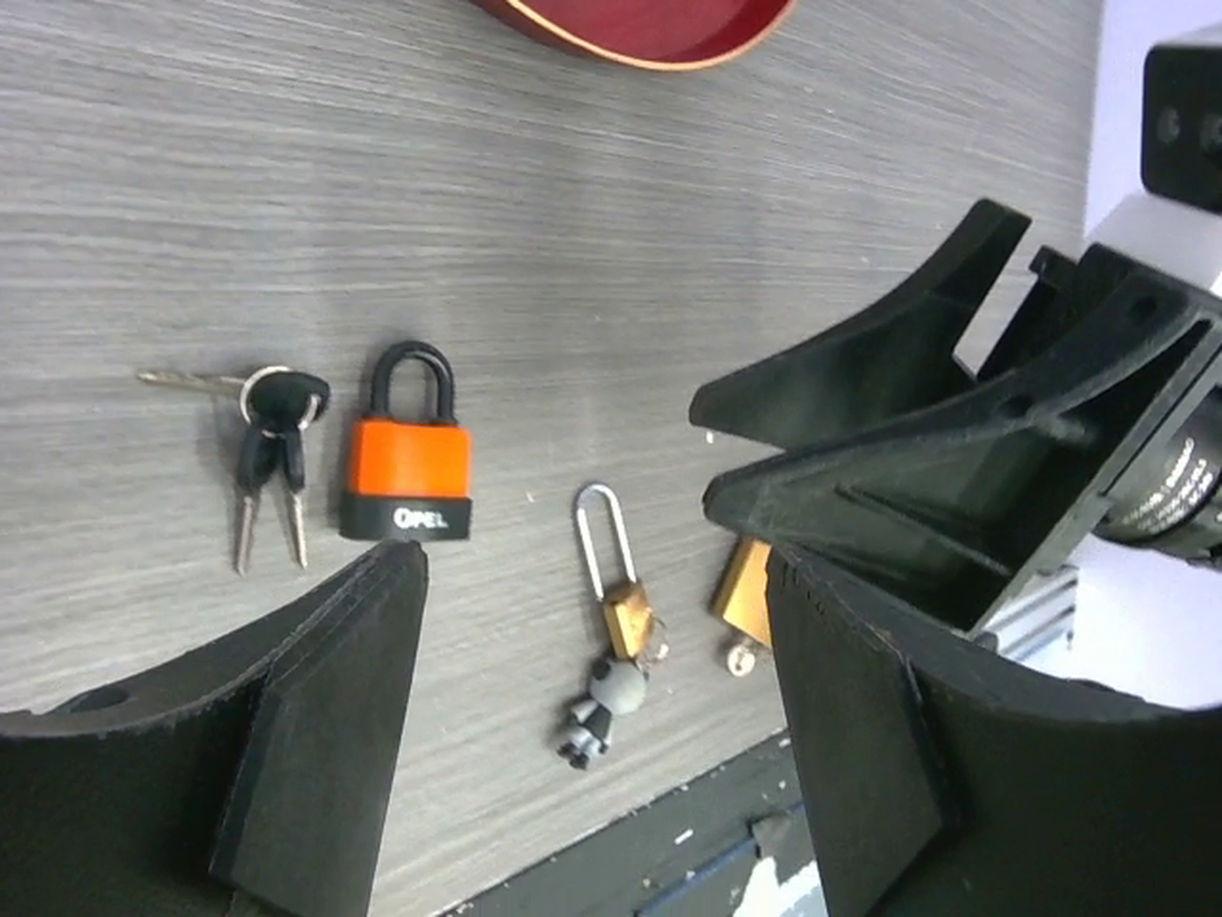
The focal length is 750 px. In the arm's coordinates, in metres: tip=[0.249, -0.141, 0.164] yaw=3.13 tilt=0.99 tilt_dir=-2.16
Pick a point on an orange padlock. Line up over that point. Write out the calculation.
Orange padlock: pixel (409, 469)
Spot straight below the gripper: (325, 479)
Offset right in the image ≈ 0.022 m
Offset up in the image ≈ 0.004 m
Image right, in the arm's axes = (cos(yaw), sin(yaw)) = (cos(3.13), sin(3.13)) = (-1.000, 0.012)
Image up, in the arm's axes = (-sin(yaw), cos(yaw)) = (-0.012, -1.000)
Move = offset right × image right + offset up × image up = 0.022 × (-1.000, 0.012) + 0.004 × (-0.012, -1.000) = (-0.022, -0.004) m
New position = tip + move = (0.249, -0.141) + (-0.022, -0.004) = (0.227, -0.145) m
Length of the move = √((-0.022)² + (-0.004)²) = 0.022 m
Lined up before moving (within 0.02 m)? 0.022 ≥ 0.02, so no
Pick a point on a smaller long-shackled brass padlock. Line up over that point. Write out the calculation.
Smaller long-shackled brass padlock: pixel (634, 629)
Spot straight below the gripper: (325, 479)
Offset right in the image ≈ 0.134 m
Offset up in the image ≈ -0.079 m
Image right, in the arm's axes = (cos(yaw), sin(yaw)) = (cos(3.13), sin(3.13)) = (-1.000, 0.012)
Image up, in the arm's axes = (-sin(yaw), cos(yaw)) = (-0.012, -1.000)
Move = offset right × image right + offset up × image up = 0.134 × (-1.000, 0.012) + (-0.079) × (-0.012, -1.000) = (-0.133, 0.081) m
New position = tip + move = (0.249, -0.141) + (-0.133, 0.081) = (0.116, -0.060) m
Length of the move = √((-0.133)² + 0.081²) = 0.156 m
Lined up before moving (within 0.02 m)? 0.156 ≥ 0.02, so no
